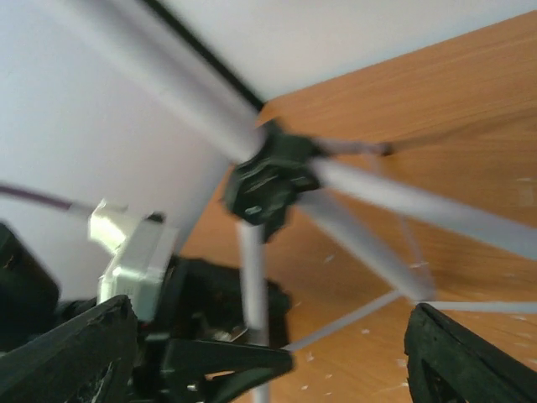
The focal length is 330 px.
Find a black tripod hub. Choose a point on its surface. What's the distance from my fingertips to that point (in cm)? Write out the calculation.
Where the fingertips would meet: at (273, 311), depth ~ 9.6 cm
Black tripod hub: at (268, 180), depth ~ 16.3 cm
Ahead = object depth - fingertip depth = 16.3 - 9.6 = 6.7 cm
Right of the fingertips ~ -0.1 cm
Down from the fingertips ~ -4.2 cm
Distance = sqrt(ahead**2 + right**2 + down**2) = sqrt(6.7**2 + (-0.1)**2 + (-4.2)**2) = 7.9 cm
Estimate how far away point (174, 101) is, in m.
0.148
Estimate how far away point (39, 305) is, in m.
0.203
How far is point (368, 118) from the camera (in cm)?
52.7
